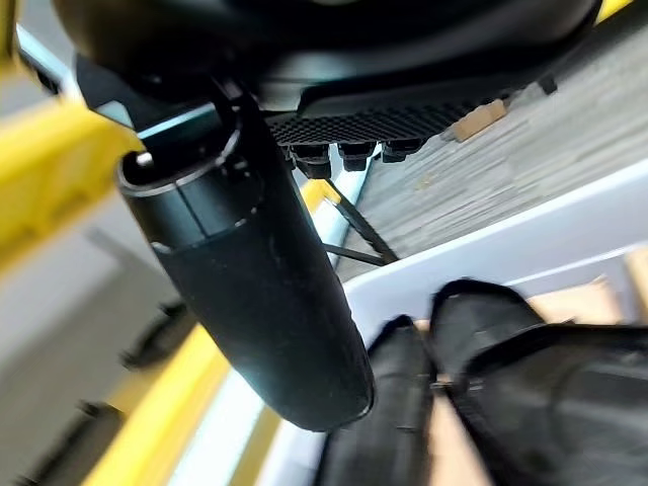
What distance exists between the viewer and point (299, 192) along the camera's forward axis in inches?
2.86

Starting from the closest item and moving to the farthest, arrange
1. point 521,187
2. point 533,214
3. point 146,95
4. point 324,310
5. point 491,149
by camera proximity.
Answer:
point 146,95 → point 324,310 → point 533,214 → point 521,187 → point 491,149

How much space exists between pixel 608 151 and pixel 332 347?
1.182 metres

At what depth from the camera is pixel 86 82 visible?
5.4 cm

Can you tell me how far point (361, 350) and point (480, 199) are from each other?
1259mm

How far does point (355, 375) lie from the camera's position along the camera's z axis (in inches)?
3.87

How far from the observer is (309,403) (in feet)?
0.310

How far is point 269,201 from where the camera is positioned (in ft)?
0.213

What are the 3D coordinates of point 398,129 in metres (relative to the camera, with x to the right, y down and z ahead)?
(0.019, -0.031, 0.077)

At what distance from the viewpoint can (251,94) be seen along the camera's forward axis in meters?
0.061

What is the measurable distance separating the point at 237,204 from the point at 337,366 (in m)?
0.058

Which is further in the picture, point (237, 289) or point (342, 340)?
point (342, 340)

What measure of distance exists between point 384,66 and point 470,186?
140.0 cm

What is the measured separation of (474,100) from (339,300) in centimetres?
5.8

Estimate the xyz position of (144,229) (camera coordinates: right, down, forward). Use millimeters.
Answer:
(-37, -5, 63)

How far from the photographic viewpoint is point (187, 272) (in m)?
0.068

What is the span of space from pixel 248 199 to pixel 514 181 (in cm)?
128.2

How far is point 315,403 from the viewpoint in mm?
95

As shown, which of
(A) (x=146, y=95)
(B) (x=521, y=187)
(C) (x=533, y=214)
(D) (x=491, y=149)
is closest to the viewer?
(A) (x=146, y=95)

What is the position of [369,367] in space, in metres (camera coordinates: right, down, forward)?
(0.016, 0.040, 0.107)

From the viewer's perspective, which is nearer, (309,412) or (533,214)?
(309,412)

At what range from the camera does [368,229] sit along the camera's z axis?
877mm

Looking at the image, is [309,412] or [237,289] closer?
[237,289]
